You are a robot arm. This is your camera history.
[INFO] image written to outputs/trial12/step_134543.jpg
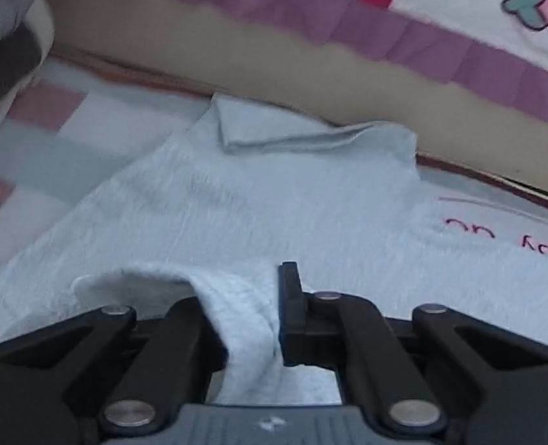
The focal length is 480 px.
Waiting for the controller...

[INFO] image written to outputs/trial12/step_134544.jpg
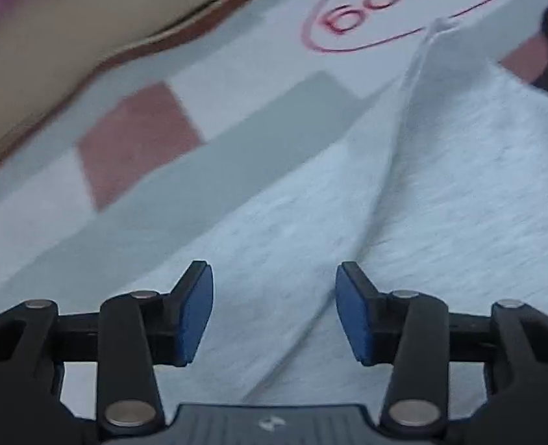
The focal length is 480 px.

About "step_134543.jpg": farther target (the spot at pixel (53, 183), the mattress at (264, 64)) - the mattress at (264, 64)
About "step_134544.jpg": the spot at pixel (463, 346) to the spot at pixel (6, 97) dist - 278 millimeters
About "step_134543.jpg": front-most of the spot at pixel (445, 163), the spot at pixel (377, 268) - the spot at pixel (377, 268)
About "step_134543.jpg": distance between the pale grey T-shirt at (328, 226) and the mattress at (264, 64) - 152 millimeters
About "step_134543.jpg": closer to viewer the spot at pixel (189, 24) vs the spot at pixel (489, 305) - the spot at pixel (489, 305)
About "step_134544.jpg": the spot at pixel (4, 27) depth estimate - 233 millimeters
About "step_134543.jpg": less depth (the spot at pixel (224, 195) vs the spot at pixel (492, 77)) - the spot at pixel (224, 195)
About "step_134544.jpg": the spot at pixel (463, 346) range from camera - 96 millimeters
